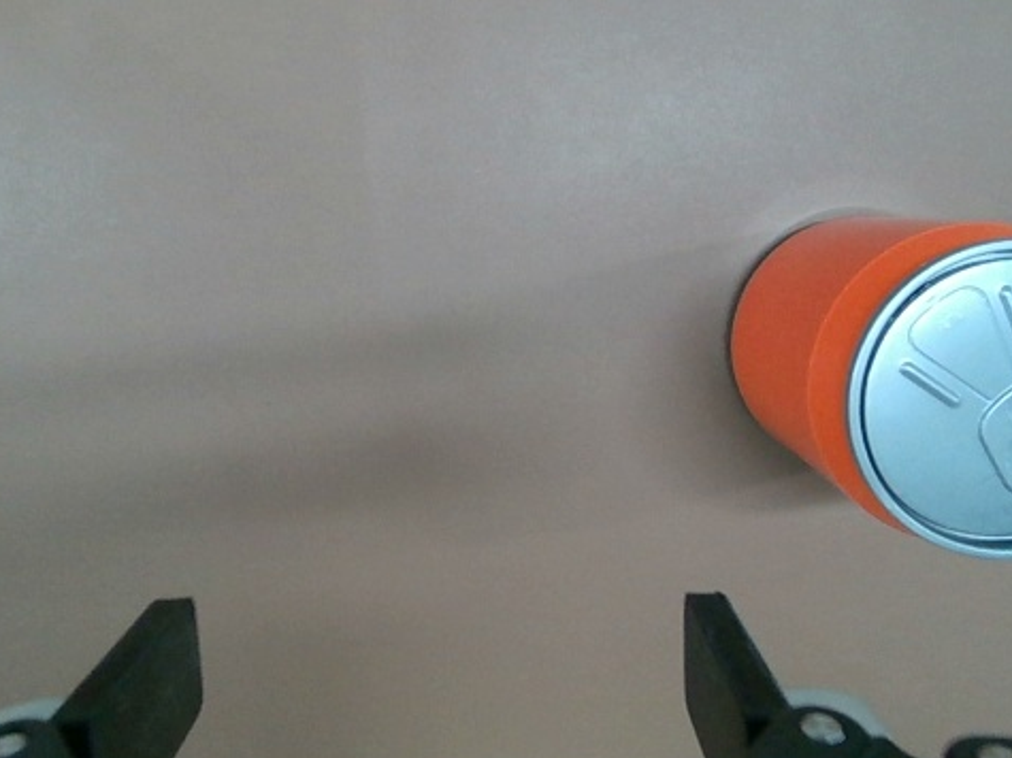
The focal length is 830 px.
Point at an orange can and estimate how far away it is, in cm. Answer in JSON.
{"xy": [968, 373], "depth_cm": 41.5}
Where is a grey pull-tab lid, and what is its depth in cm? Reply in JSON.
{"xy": [1010, 377], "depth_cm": 41.4}
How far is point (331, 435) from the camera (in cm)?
63.2
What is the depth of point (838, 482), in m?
0.459
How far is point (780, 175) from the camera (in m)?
0.596
